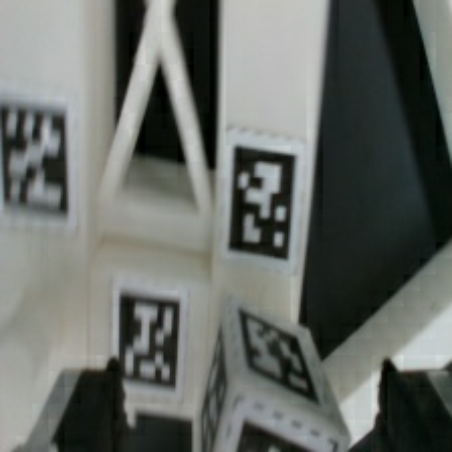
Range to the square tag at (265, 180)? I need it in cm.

10.1 cm

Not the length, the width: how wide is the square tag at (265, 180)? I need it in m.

0.024 m

